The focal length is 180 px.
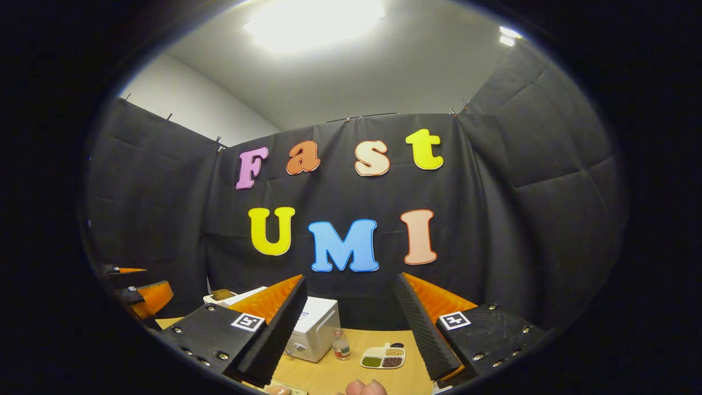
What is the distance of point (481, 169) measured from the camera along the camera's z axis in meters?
0.696

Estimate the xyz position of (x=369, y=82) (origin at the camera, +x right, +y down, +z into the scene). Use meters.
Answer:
(0.251, -1.747, 1.901)

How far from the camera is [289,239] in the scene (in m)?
0.891

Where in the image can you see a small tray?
(295, 393)

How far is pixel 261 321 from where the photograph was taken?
61mm

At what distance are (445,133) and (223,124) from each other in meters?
2.517

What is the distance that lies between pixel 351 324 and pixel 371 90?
2.812m

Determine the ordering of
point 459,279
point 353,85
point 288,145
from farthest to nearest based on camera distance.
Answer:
1. point 353,85
2. point 288,145
3. point 459,279

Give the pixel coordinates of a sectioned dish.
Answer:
(383, 357)

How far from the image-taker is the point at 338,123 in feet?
3.448

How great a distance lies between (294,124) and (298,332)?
326.3 cm

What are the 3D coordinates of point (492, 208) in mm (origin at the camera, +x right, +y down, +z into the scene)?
(595, 46, 573)

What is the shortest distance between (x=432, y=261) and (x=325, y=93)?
258.8 centimetres

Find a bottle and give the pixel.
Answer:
[341,346]

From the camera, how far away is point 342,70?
1.683 meters

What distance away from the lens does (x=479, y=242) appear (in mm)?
627

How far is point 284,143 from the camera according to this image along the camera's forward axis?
3.564 feet

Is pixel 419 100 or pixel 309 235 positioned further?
pixel 419 100

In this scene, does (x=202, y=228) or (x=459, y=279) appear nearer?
(x=459, y=279)

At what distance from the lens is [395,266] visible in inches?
29.50
